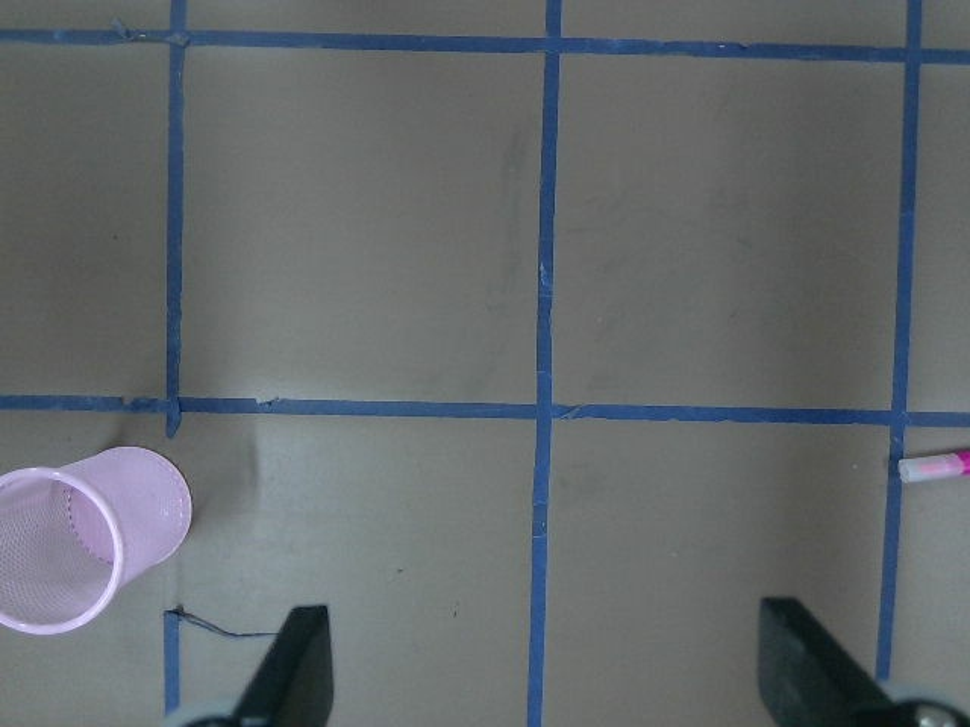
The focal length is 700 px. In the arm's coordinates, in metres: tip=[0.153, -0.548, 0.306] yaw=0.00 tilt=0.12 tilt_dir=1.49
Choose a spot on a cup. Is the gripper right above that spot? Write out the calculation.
Cup: pixel (84, 533)
Where the gripper would land: (504, 456)
Offset right in the picture ~ -0.278 m
Offset up in the picture ~ -0.044 m
Picture right, in the arm's axes = (cos(yaw), sin(yaw)) = (cos(0.00), sin(0.00)) = (1.000, 0.000)
Picture up, in the arm's axes = (-sin(yaw), cos(yaw)) = (0.000, 1.000)
Move = offset right * picture right + offset up * picture up = -0.278 * (1.000, 0.000) + (-0.044) * (0.000, 1.000) = (-0.278, -0.044) m
Target = tip + move = (0.153, -0.548) + (-0.278, -0.044) = (-0.125, -0.592) m
Length of the move = sqrt((-0.278)**2 + (-0.044)**2) = 0.281 m
Lined up (within 0.02 m)? 0.281 >= 0.02, so no
